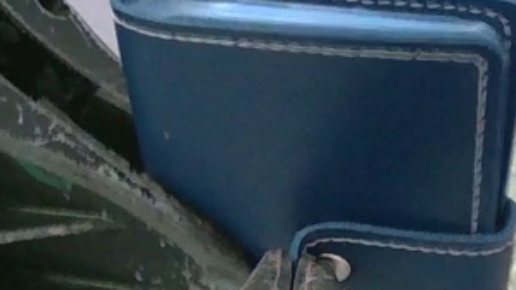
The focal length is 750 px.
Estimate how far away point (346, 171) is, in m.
0.15
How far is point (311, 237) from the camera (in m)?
0.15
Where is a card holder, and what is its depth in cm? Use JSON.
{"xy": [323, 94], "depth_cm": 13.7}
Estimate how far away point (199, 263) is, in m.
0.17
